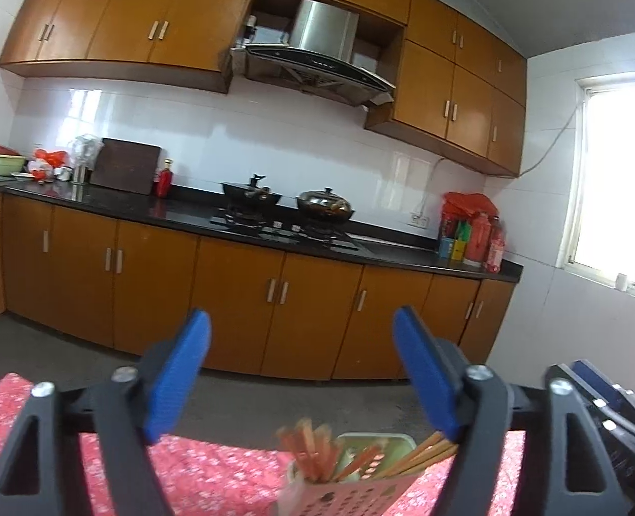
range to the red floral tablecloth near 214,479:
0.32 meters.
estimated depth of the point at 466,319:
1.74 meters.
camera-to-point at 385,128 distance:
1.75 meters.
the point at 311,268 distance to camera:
1.42 meters.
